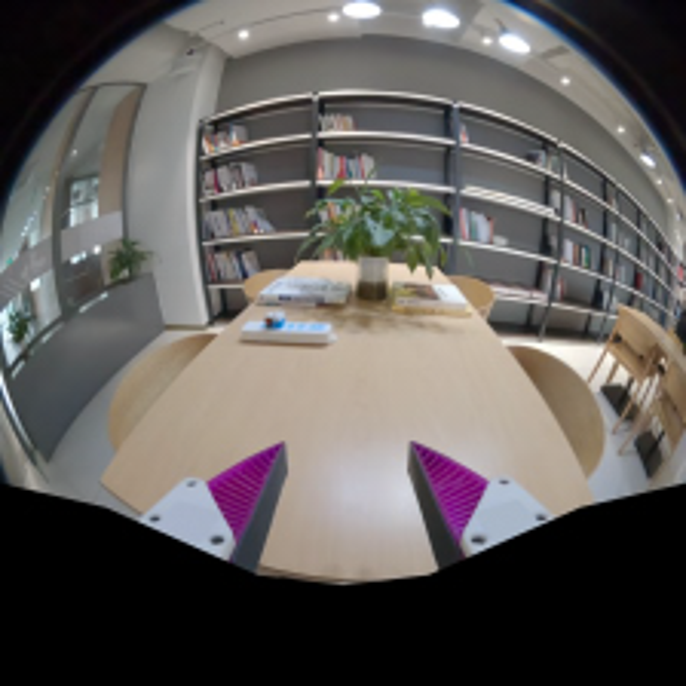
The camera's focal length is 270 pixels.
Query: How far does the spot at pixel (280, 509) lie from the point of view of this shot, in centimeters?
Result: 24.0
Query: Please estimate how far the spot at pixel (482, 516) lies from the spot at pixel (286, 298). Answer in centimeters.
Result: 72.5
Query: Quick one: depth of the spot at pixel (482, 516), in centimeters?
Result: 7.2
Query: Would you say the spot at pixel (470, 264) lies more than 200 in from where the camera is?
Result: no
